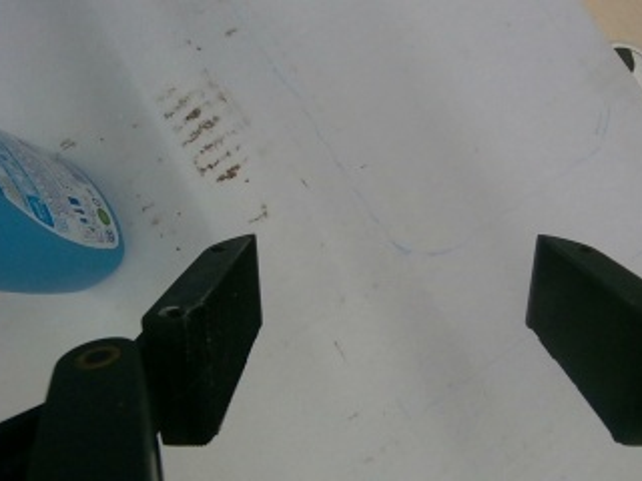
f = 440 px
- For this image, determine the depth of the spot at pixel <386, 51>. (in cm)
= 28.7
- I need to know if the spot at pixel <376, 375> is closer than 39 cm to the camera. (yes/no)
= Yes.
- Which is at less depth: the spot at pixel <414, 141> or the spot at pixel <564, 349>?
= spot at pixel <564, 349>
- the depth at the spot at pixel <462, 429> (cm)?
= 26.0
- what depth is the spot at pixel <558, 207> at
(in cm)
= 27.2
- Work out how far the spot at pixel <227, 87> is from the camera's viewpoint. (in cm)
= 28.8
